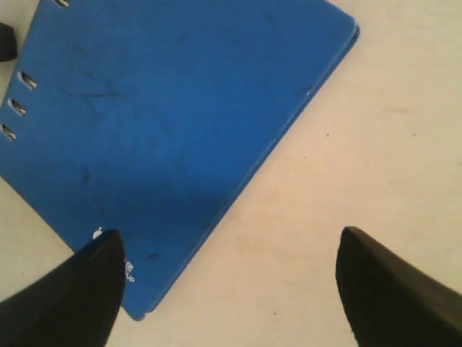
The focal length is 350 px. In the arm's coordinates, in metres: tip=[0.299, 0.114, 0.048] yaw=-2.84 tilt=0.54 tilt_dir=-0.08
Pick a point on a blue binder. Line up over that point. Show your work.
Blue binder: pixel (146, 108)
Going straight down, the gripper lands at: (283, 211)
Gap right in the image ~ -0.071 m
Gap up in the image ~ 0.046 m
Image right, in the arm's axes = (cos(yaw), sin(yaw)) = (cos(-2.84), sin(-2.84)) = (-0.955, -0.297)
Image up, in the arm's axes = (-sin(yaw), cos(yaw)) = (0.297, -0.955)
Move = gap right * image right + gap up * image up = -0.071 * (-0.955, -0.297) + 0.046 * (0.297, -0.955) = (0.081, -0.023) m
Goal = tip + move = (0.299, 0.114) + (0.081, -0.023) = (0.380, 0.091) m
Distance to move = sqrt(0.081**2 + (-0.023)**2) = 0.084 m
Lined up before the move (within 0.02 m)? 0.084 >= 0.02, so no
